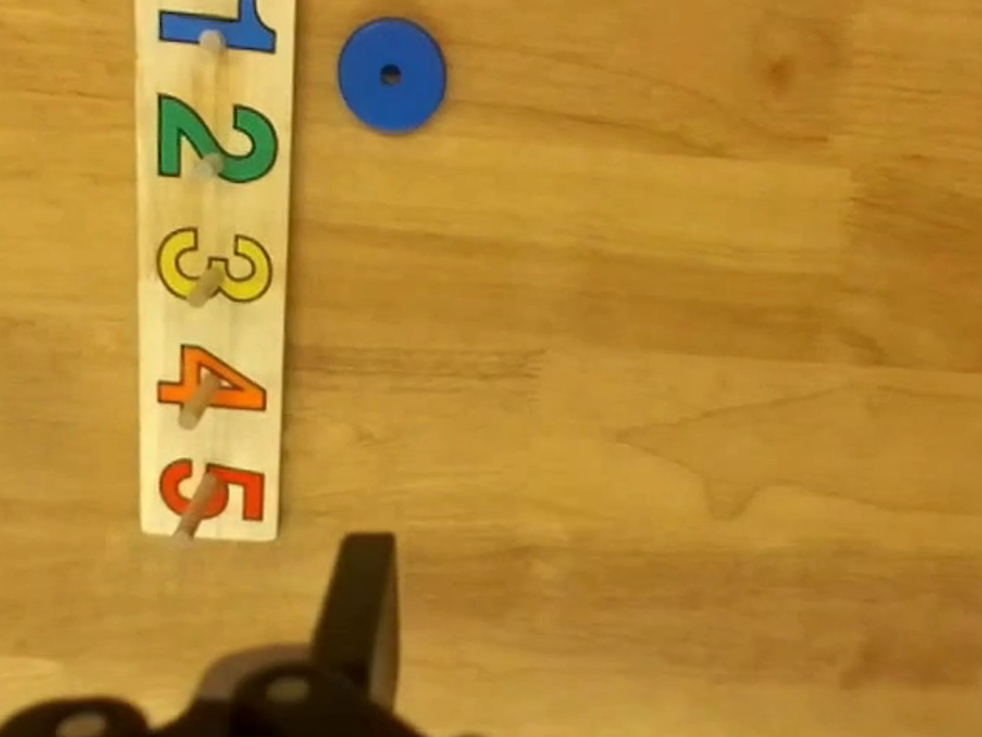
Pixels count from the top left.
Question: Any idea how wide the round blue disc seen at (393, 104) is? In m, please.
Answer: 0.039

Question: Work out how far the round blue disc seen at (393, 104) is from the camera's viewpoint. In m, please.
Answer: 0.412

